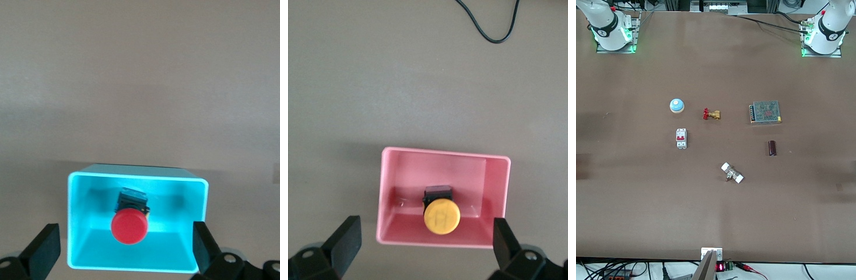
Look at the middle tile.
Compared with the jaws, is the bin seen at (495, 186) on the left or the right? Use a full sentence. The bin seen at (495, 186) lies to the gripper's right.
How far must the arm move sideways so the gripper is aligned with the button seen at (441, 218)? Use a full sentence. The side-to-side move that centers the gripper on the button seen at (441, 218) is 0.4 inches right.
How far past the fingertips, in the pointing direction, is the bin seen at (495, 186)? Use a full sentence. Counting only the direction the gripper points, the bin seen at (495, 186) is ahead of the jaw tips by 4.8 inches.
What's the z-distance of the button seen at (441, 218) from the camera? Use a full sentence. The button seen at (441, 218) lies at roughly 9.5 inches from the camera.
